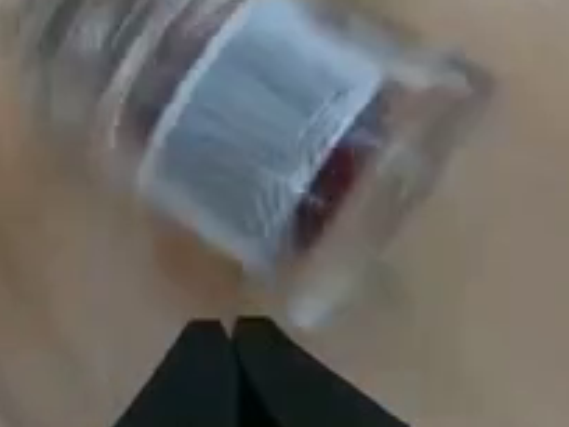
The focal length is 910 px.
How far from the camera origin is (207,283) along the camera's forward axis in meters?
0.135

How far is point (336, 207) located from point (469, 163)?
0.044m

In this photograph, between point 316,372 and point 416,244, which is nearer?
point 316,372

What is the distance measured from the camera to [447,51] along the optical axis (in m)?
0.153

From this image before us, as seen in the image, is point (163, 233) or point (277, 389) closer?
point (277, 389)

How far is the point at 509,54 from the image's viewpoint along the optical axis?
0.505 ft

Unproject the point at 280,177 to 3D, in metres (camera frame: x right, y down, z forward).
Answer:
(-0.001, -0.004, 0.105)

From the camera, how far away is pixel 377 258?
13.8cm

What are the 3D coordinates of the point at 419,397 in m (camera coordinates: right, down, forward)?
(0.019, 0.026, 0.133)

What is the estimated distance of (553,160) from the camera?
0.486 ft

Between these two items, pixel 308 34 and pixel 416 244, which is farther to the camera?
pixel 416 244

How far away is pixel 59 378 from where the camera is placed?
128 mm

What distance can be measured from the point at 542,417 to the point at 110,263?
0.065 meters

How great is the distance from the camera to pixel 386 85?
107mm

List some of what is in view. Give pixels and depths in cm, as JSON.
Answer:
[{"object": "white label", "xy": [238, 118], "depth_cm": 10.5}]

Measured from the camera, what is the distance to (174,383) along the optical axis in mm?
84

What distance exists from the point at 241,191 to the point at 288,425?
1.42 inches
